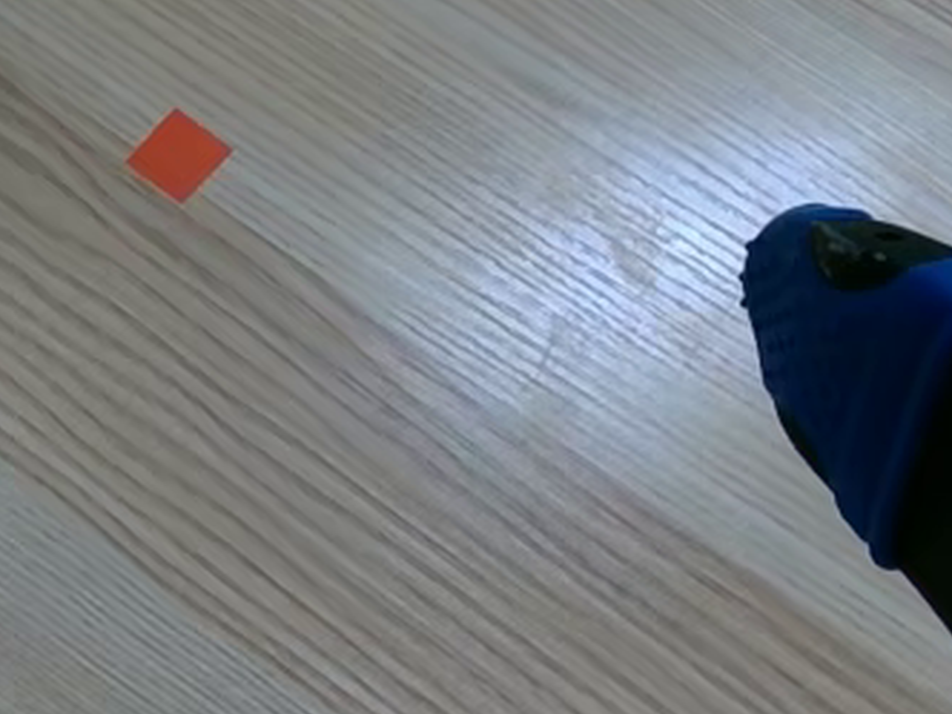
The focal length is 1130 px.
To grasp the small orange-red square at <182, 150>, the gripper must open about 19 millimeters.
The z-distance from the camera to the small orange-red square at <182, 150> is 298 millimeters.
